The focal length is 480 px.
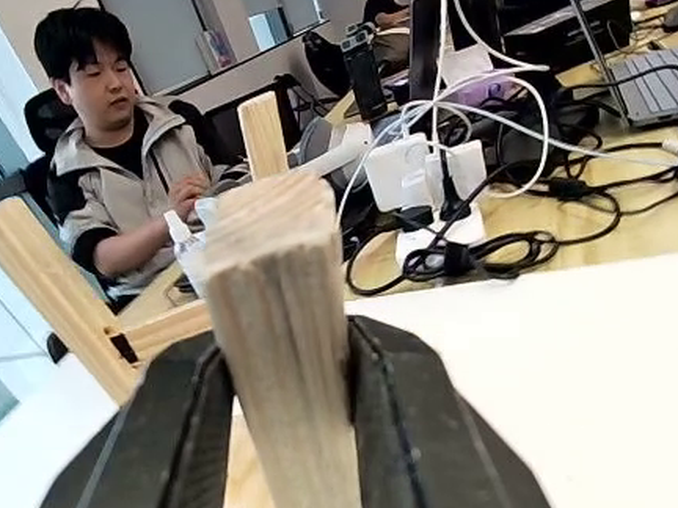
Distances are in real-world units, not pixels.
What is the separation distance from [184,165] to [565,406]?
0.929m

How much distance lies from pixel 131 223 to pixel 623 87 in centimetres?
89.5

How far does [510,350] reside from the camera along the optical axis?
359 mm

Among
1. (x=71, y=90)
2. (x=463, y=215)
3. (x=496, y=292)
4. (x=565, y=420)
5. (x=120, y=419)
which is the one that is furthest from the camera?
(x=71, y=90)

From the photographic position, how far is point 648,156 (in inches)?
22.11

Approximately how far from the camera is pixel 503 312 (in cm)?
40.0

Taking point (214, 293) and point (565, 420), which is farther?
point (565, 420)

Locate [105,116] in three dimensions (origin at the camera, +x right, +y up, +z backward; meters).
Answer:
(-0.466, 0.274, -0.945)

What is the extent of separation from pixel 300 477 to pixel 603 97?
2.576 feet

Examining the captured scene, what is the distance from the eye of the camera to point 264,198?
0.334 ft

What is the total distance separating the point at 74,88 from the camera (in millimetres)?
924

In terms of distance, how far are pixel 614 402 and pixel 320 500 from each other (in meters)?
0.257

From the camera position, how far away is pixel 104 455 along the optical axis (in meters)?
0.058

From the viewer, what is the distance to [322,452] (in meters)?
0.095

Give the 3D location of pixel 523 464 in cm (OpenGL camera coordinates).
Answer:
(2.4, -2.8, -6.3)

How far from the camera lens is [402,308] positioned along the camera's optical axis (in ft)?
1.490

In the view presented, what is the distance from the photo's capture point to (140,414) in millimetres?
64

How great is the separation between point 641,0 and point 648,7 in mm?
23

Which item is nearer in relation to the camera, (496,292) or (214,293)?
(214,293)

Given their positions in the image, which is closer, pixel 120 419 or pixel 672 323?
pixel 120 419

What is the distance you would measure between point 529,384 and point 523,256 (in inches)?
6.54

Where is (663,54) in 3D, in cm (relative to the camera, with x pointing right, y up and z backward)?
(50.3, 30.9, -83.3)

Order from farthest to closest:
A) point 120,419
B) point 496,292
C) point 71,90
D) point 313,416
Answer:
point 71,90, point 496,292, point 313,416, point 120,419
